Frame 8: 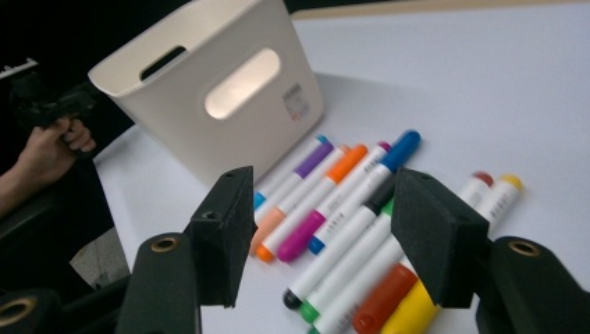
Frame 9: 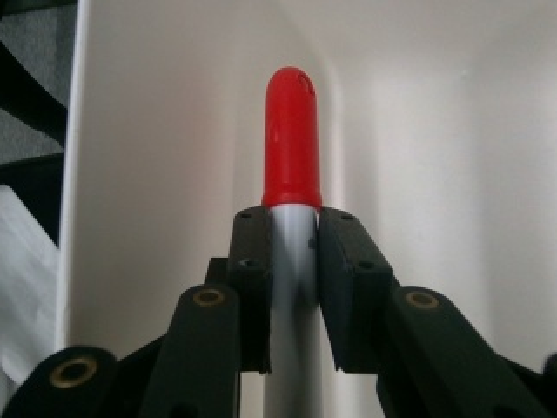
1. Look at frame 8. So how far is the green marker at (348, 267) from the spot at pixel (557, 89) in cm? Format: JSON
{"estimate_cm": 22}
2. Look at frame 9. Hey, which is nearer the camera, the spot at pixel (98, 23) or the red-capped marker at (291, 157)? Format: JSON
{"estimate": "spot at pixel (98, 23)"}
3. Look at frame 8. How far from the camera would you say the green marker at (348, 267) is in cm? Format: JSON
{"estimate_cm": 20}
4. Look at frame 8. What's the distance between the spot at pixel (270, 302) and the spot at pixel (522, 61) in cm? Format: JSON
{"estimate_cm": 31}
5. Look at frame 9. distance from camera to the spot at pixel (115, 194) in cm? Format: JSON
{"estimate_cm": 7}
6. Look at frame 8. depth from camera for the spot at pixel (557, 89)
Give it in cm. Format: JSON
{"estimate_cm": 24}
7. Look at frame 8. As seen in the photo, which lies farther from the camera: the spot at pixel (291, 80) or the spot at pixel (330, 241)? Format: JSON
{"estimate": "spot at pixel (291, 80)"}
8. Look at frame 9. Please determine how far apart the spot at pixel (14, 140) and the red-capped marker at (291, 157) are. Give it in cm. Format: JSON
{"estimate_cm": 123}
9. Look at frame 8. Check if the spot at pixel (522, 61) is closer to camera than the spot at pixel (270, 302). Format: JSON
{"estimate": false}
